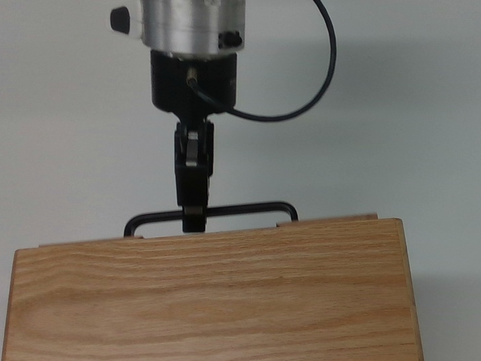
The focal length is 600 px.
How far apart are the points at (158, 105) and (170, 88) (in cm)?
2.3
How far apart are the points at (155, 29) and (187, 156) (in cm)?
10.7
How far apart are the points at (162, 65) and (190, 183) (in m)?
0.104
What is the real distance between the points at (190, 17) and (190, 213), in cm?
18.6
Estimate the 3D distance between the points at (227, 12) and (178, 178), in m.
0.145
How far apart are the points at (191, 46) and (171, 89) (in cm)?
4.4
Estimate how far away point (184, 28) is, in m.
0.483
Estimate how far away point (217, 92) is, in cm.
51.9
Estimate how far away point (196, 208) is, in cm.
56.6
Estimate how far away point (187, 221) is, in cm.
56.9
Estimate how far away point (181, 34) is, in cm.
48.4
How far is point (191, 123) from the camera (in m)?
0.518
